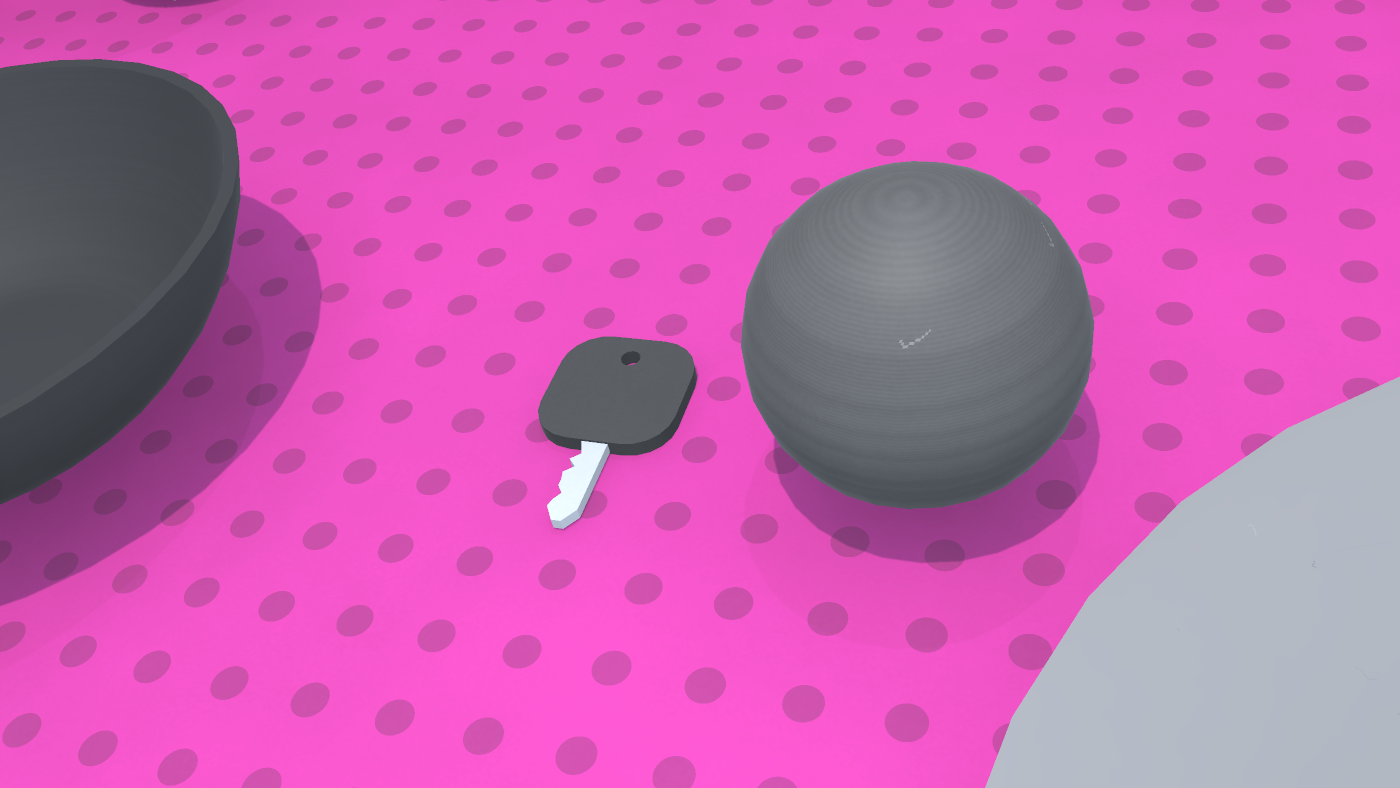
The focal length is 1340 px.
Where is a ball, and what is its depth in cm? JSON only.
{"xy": [917, 334], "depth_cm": 19.2}
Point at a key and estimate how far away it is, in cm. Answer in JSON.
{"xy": [612, 409], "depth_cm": 25.5}
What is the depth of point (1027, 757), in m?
0.17
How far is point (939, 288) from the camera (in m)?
0.19
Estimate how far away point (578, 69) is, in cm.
35.2
